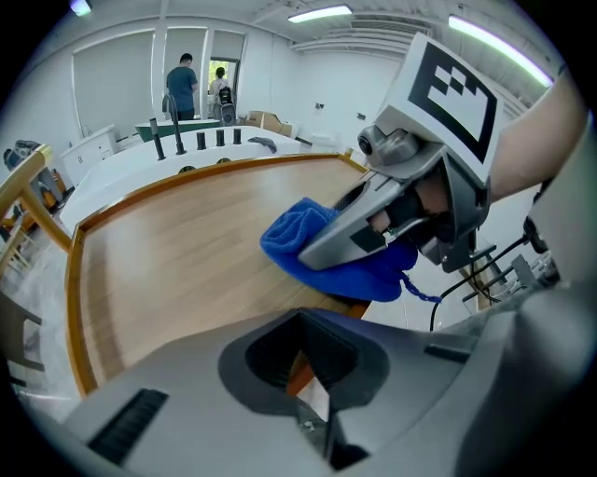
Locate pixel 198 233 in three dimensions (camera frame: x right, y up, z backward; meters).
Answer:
(-0.114, 0.007, -0.142)

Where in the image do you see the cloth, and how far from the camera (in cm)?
(288,241), 13.1 cm

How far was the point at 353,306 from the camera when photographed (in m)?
0.13

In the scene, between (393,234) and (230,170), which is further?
(230,170)

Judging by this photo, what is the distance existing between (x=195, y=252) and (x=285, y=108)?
464.2 cm

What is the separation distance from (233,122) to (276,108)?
132.9 cm

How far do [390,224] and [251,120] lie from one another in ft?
11.25

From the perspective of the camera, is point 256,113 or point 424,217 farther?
point 256,113

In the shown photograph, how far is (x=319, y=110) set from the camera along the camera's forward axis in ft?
8.79

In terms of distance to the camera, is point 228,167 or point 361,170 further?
point 361,170

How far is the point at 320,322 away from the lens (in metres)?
0.06

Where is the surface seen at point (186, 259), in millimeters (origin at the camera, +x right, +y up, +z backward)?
(-113, -20, -120)

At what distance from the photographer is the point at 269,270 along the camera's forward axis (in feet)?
0.45

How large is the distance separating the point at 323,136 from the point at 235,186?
9.868 ft

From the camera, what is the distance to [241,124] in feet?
8.34

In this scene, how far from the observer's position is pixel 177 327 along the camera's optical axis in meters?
0.08

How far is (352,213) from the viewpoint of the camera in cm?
10.2

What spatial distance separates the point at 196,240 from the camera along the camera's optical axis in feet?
0.45
